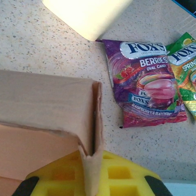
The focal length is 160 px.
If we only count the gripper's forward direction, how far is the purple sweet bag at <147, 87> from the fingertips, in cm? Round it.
~16 centimeters
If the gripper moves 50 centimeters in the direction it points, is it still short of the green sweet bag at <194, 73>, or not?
No
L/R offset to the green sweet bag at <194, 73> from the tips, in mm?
Right by 204 millimeters
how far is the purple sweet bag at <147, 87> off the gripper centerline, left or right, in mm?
Right by 87 millimeters
